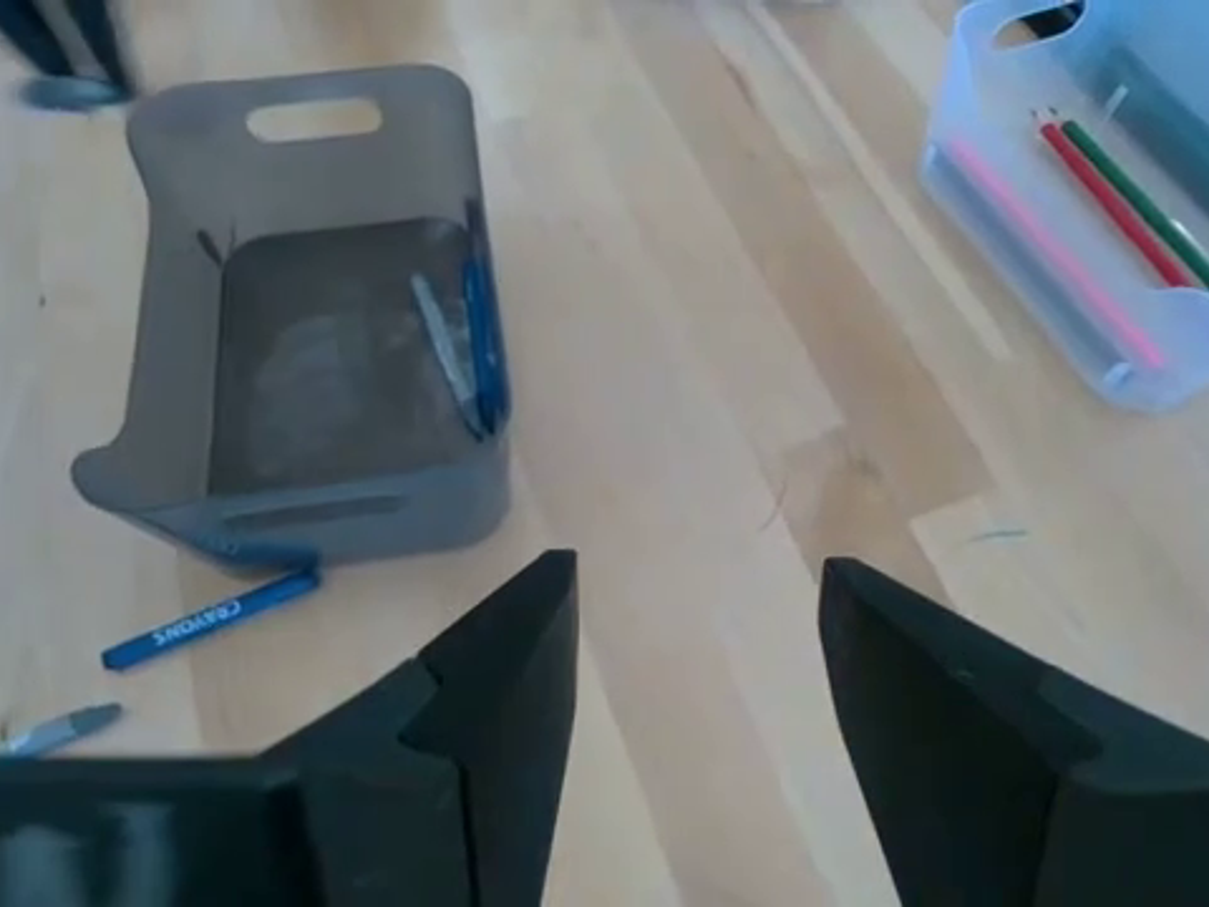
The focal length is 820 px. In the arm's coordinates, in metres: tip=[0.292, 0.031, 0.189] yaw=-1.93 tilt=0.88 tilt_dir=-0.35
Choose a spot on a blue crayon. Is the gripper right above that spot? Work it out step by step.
Blue crayon: pixel (207, 618)
Going straight down, the gripper lands at: (650, 791)
Error right in the image ≈ -0.166 m
Error up in the image ≈ 0.058 m
Image right, in the arm's axes = (cos(yaw), sin(yaw)) = (cos(-1.93), sin(-1.93)) = (-0.352, -0.936)
Image up, in the arm's axes = (-sin(yaw), cos(yaw)) = (0.936, -0.352)
Move = error right × image right + error up × image up = -0.166 × (-0.352, -0.936) + 0.058 × (0.936, -0.352) = (0.113, 0.135) m
New position = tip + move = (0.292, 0.031) + (0.113, 0.135) = (0.405, 0.166) m
Distance to move = √(0.113² + 0.135²) = 0.176 m
Lined up (within 0.02 m)? 0.176 ≥ 0.02, so no
